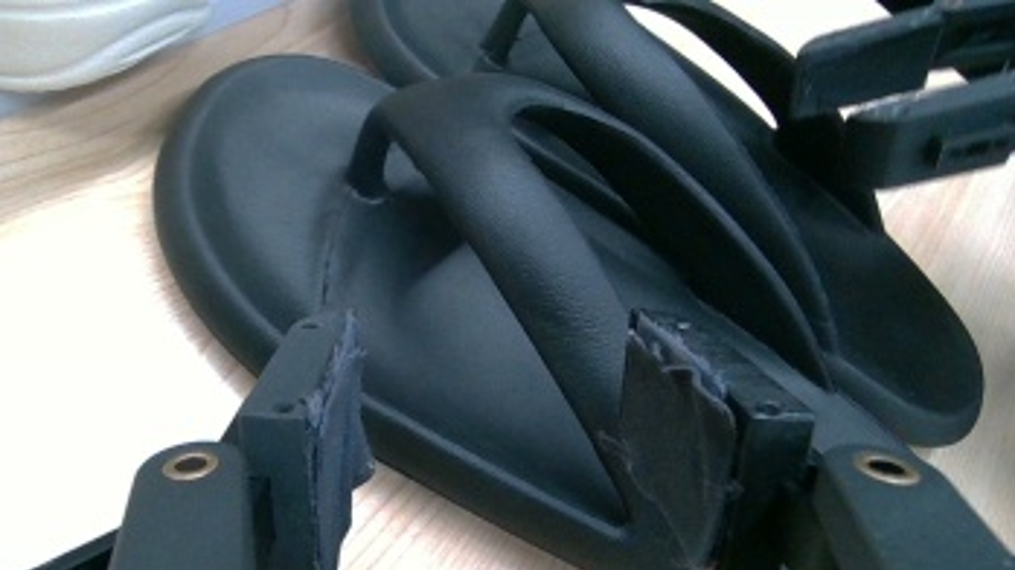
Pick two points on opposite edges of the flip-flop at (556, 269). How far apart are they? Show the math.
True span ≈ 11.9 cm
Opposite edges: (422, 478), (641, 139)
Span in the image = √((641 - 422)² + (478 - 139)²) = 404 px
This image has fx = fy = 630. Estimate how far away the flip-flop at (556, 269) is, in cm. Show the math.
Distance = focal length × true span / span in the image = 630 × 11.9 / 404 = 18.6 cm
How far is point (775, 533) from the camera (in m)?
0.079
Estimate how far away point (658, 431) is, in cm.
9.7
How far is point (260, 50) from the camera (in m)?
0.226
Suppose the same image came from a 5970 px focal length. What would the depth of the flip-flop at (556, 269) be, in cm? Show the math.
Distance = focal length × true span / span in the image = 5970 × 11.9 / 404 = 175.8 cm
